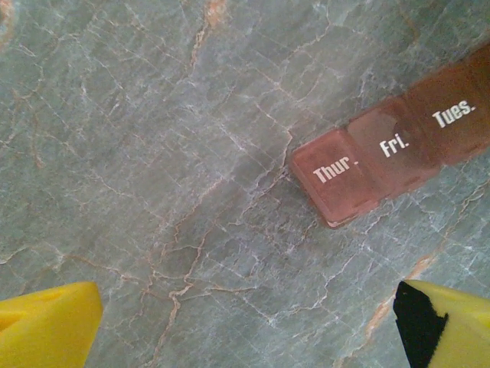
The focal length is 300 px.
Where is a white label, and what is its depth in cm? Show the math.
Position in the image: (456, 111)
Edges: (437, 121), (467, 104)
Apparent size = √((467 − 437)² + (121 − 104)²) = 34 px
Actual size ≈ 1.5 cm
Depth = focal length × actual size ÷ apparent size = 300 × 1.5 ÷ 34 = 13.2 cm
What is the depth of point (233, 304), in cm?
16.0
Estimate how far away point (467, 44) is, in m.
0.147
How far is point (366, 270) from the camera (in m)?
0.155
